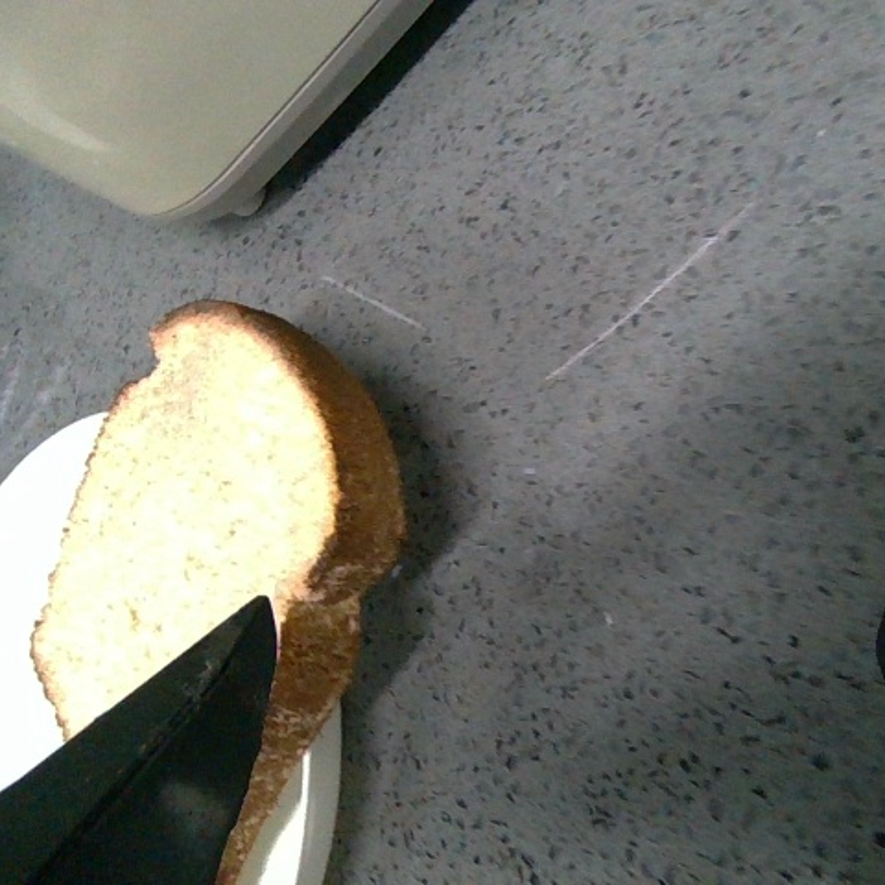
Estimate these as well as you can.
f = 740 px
Q1. can u tell if the bread is left or right of gripper
Options: left | right
A1. left

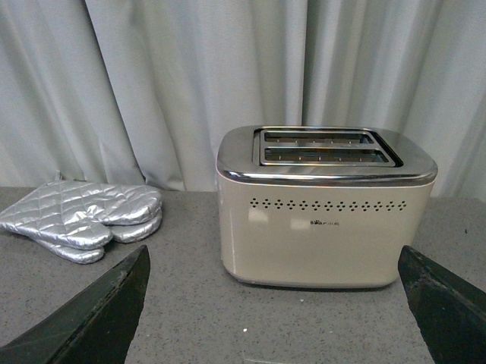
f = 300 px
Q2. can u tell if the toaster is left or right of gripper
Options: left | right
A2. right

